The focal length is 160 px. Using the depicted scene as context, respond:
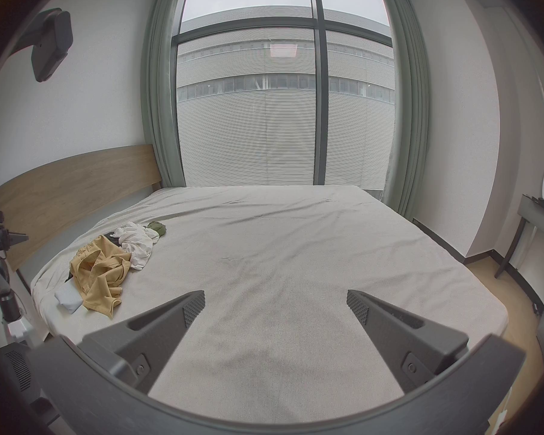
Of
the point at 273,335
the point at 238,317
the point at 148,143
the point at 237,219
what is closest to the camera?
the point at 273,335

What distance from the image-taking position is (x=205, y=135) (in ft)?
4.408

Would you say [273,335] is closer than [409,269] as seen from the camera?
Yes

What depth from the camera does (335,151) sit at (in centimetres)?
130.1

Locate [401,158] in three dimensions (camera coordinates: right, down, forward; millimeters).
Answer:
(1229, -556, 1137)

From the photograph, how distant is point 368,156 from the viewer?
4.209ft

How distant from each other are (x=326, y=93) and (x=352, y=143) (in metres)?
0.500

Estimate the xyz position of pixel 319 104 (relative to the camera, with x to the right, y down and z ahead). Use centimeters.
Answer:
(41.8, -99.0, 114.3)

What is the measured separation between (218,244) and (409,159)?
1.763 m

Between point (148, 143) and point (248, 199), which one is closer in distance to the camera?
point (248, 199)

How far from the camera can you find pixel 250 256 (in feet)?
1.688

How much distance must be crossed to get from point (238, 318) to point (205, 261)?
246 mm

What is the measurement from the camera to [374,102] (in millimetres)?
1060

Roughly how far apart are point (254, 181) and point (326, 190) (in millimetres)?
703

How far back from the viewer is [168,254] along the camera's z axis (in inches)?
20.47

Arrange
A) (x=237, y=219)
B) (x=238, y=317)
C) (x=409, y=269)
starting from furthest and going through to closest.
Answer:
(x=237, y=219) → (x=409, y=269) → (x=238, y=317)

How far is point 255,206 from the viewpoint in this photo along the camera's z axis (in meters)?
0.918

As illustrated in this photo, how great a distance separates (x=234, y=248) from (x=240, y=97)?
1396mm

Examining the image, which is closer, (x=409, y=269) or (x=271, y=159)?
(x=409, y=269)

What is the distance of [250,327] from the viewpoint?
11.59 inches

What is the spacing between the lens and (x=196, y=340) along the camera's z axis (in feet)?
0.844

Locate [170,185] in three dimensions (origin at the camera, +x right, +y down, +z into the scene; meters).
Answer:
(-1.050, -0.325, 1.421)

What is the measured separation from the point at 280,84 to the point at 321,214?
1.269 meters
